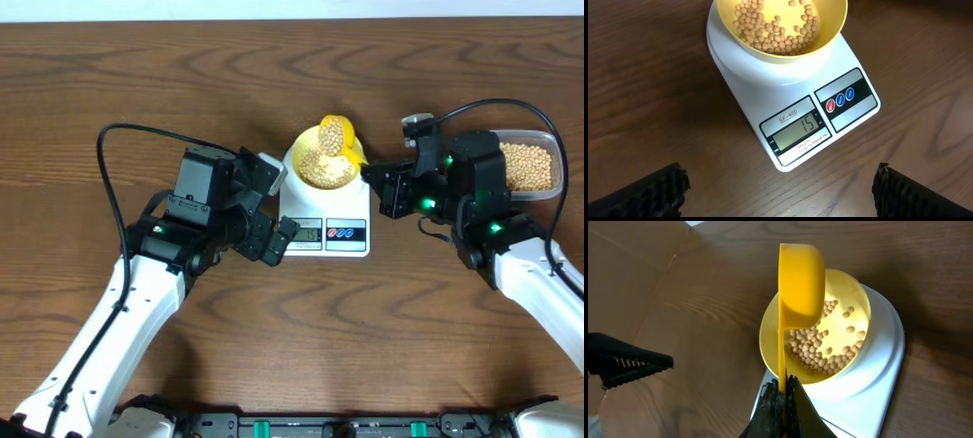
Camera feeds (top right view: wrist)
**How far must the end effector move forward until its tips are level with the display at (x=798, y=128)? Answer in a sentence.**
The axial distance from the jaws to the display at (x=798, y=128) is 4.6 inches.

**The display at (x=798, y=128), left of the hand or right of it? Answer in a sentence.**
Relative to the gripper, the display at (x=798, y=128) is on the right.

